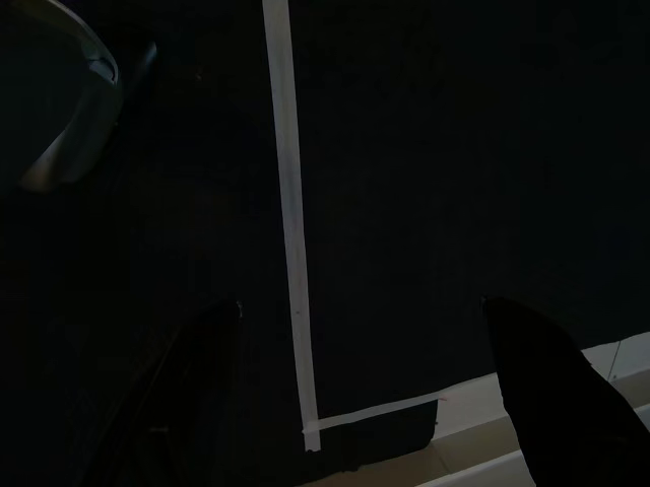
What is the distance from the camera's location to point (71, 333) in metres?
0.327

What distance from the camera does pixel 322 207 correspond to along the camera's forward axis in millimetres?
347

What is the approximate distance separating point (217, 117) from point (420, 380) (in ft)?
1.116

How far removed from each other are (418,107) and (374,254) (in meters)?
0.132

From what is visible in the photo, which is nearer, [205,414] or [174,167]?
[205,414]

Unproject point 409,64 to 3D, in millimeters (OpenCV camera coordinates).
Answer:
(66, -136, 321)

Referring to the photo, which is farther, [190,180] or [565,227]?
[565,227]

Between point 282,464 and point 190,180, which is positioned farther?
point 282,464

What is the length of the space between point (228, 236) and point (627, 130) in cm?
39.0

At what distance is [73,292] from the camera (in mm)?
317

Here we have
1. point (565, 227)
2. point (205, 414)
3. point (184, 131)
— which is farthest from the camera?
point (565, 227)

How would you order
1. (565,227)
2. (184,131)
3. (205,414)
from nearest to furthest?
(205,414), (184,131), (565,227)

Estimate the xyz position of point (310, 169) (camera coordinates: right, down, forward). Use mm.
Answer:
(-12, -56, 333)

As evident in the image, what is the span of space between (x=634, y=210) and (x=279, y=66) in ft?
1.316

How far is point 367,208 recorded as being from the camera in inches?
14.11

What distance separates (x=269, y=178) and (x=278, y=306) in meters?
0.118

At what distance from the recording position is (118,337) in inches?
13.33

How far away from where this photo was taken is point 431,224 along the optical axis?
380mm

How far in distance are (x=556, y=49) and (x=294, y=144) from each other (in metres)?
0.237

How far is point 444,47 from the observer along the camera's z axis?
322 millimetres

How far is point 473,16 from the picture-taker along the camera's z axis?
31.9 centimetres

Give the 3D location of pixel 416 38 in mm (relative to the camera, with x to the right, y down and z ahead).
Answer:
(70, -154, 315)

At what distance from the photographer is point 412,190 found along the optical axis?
36.3cm
